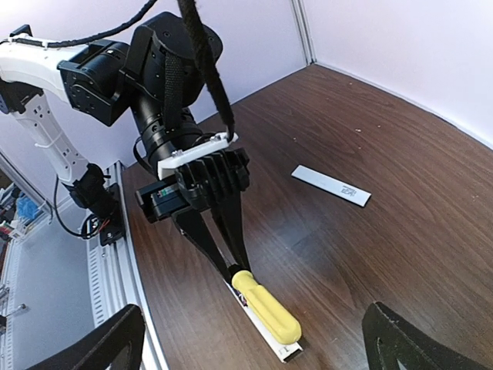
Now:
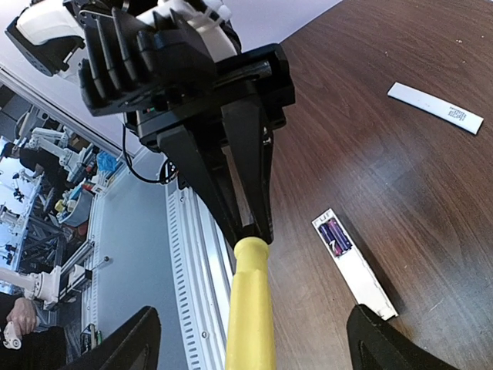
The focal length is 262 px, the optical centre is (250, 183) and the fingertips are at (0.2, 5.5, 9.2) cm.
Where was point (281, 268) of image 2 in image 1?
[198, 318]
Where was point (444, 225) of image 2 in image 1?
[335, 278]
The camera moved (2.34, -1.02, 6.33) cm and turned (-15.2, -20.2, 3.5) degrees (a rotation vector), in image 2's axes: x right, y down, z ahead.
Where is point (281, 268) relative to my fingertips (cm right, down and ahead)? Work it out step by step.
In image 1: (198, 318)
Lens distortion: too large to triangulate
Depth by eye ≈ 33.3 cm
Right of the camera ≈ 4.2 cm
Down from the camera ≈ 11.3 cm
From the fingertips = (right, down, depth) - fingertips = (4.2, 11.3, 33.3) - (0.2, 5.5, 9.2) = (4.0, 5.8, 24.1) cm
Between the fingers? no
